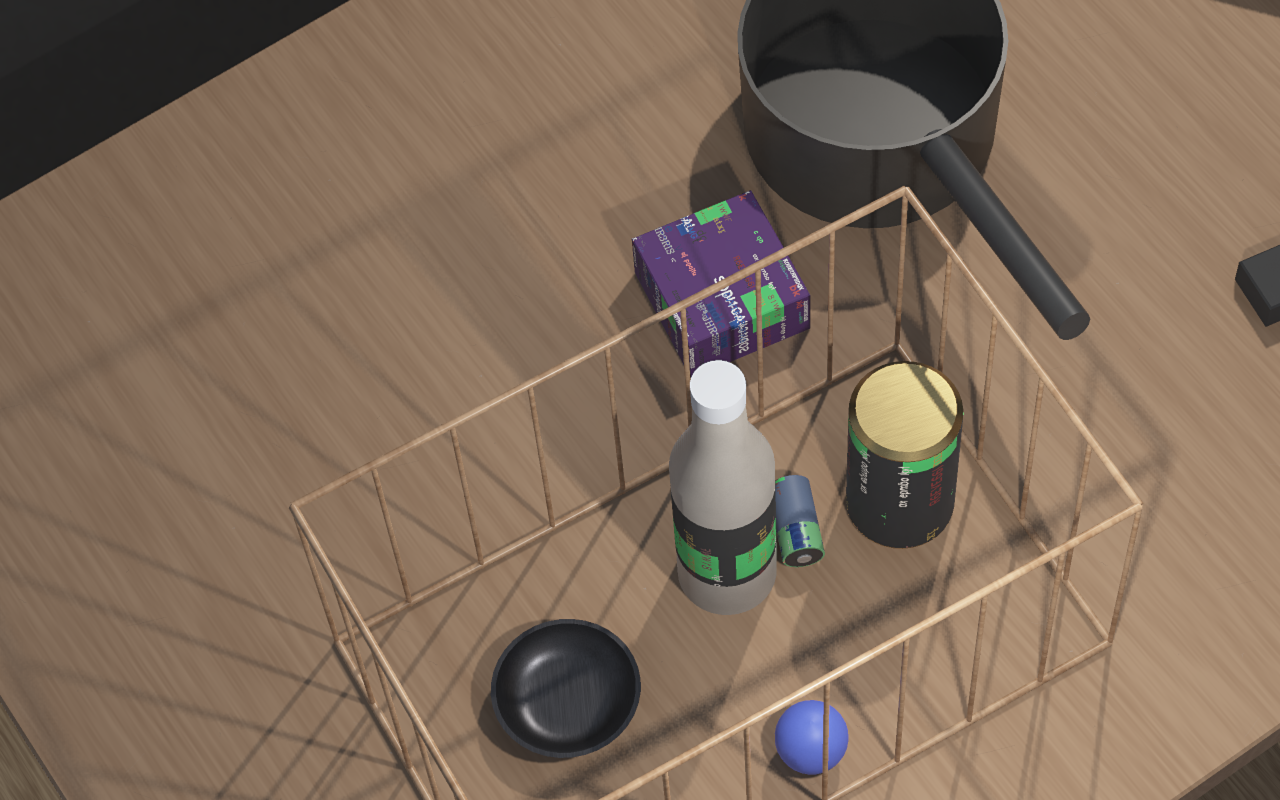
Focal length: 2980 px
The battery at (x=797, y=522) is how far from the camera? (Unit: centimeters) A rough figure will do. 179 cm
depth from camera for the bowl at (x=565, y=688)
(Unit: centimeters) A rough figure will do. 177 cm
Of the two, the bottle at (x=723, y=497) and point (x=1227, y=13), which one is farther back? Point (x=1227, y=13)
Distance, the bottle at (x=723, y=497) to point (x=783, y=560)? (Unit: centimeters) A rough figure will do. 14 cm
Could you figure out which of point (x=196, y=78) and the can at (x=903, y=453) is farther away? Point (x=196, y=78)
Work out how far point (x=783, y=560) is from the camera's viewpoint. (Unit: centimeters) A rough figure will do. 179 cm
